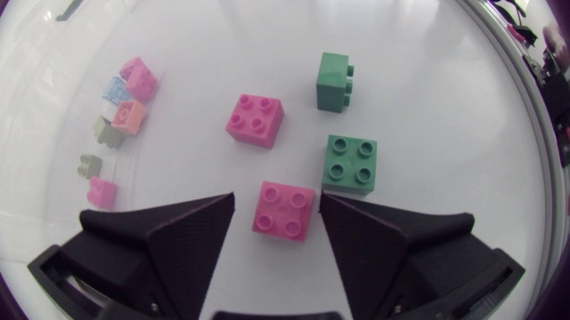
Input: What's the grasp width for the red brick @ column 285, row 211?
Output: roughly 3.1 centimetres
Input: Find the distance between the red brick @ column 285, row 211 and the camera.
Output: roughly 11.0 centimetres
